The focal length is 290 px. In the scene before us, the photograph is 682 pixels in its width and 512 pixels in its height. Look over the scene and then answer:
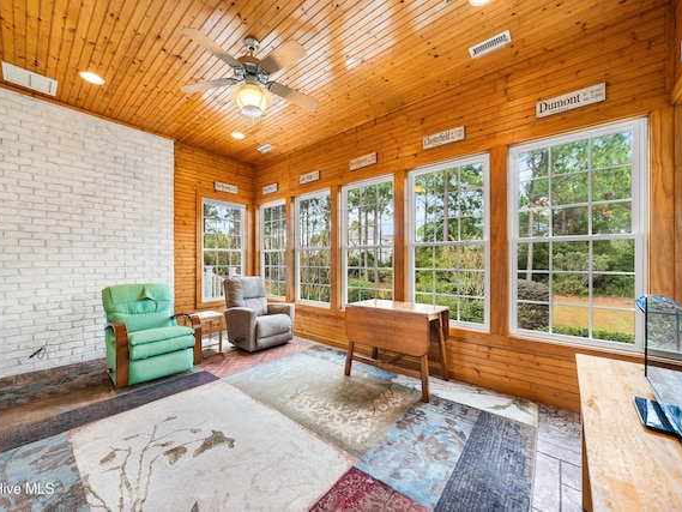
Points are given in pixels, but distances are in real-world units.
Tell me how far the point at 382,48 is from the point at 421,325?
7.95ft

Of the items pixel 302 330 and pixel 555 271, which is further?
pixel 302 330

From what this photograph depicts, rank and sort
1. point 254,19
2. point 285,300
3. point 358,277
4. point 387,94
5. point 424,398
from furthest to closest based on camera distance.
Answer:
point 285,300 → point 358,277 → point 387,94 → point 424,398 → point 254,19

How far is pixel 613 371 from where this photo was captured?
1492 millimetres

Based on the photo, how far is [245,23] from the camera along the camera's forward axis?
2194mm

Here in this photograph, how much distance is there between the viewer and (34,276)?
3137mm

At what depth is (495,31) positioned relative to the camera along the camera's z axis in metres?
2.37

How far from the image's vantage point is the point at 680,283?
7.00ft

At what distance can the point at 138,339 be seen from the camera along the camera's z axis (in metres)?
2.73

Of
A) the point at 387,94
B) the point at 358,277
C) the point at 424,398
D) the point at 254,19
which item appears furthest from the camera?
the point at 358,277

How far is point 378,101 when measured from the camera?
3.39 m

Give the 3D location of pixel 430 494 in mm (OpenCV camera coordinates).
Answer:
(476, 1275, 1572)

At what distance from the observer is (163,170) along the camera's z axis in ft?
13.8

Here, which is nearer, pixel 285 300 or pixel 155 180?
pixel 155 180

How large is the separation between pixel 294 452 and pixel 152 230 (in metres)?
3.71

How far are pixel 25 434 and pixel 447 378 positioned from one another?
3.50 m

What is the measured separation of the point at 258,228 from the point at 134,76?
3.00m

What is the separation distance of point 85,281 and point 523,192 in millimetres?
5072

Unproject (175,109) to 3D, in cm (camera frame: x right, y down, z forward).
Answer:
(-204, -180, 346)

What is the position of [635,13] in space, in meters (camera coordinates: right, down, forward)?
(2.18, -1.79, 2.24)

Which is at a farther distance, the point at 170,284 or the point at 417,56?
the point at 170,284

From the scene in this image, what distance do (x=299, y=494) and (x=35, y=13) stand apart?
12.3 ft

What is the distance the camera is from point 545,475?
1751mm
